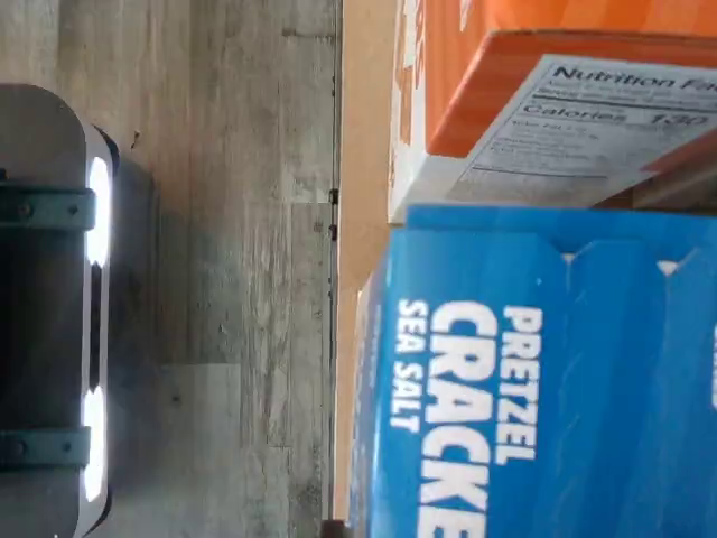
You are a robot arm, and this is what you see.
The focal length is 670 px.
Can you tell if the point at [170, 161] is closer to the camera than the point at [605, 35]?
No
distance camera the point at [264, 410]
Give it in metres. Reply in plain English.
I'd say 1.007 m.
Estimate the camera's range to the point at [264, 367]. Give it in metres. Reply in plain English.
1.012 m.
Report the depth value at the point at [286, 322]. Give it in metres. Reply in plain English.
That's 1.018 m.
